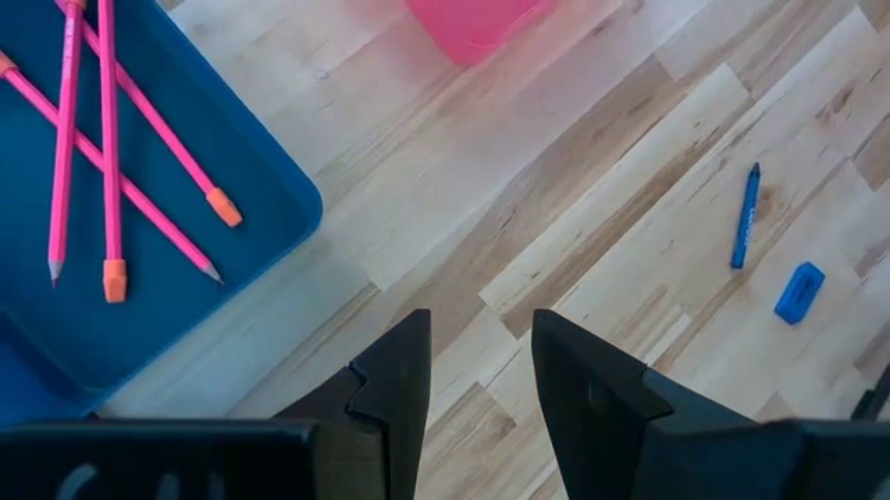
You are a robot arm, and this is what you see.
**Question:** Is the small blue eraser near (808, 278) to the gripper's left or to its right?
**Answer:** Right!

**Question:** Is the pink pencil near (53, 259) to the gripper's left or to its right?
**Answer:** Left!

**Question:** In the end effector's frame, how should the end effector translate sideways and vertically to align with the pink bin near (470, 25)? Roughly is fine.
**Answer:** In the gripper's own frame, pointing the fingers straight at the pink bin near (470, 25) calls for a shift of 1 centimeter right and 10 centimeters up.

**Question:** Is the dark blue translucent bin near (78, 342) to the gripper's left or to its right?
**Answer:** Left!

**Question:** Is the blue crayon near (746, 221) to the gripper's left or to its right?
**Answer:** Right!

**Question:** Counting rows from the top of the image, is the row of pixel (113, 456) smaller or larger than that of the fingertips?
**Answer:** The row number is larger for pixel (113, 456).

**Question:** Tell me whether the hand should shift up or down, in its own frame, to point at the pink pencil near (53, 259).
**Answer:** To aim directly at the pink pencil near (53, 259), the end effector must shift, in its own frame, down.

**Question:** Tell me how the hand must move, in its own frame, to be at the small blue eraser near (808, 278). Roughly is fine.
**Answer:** Move the gripper 29 centimeters right, 9 centimeters down and 25 centimeters forward.

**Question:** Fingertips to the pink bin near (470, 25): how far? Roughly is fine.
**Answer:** About 28 centimeters straight-line.

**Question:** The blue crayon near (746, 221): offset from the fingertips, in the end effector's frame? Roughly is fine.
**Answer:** Measured from the fingertips in the gripper frame, the blue crayon near (746, 221) lies 23 centimeters right, 4 centimeters down and 25 centimeters forward.

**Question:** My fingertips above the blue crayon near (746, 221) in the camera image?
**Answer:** No.

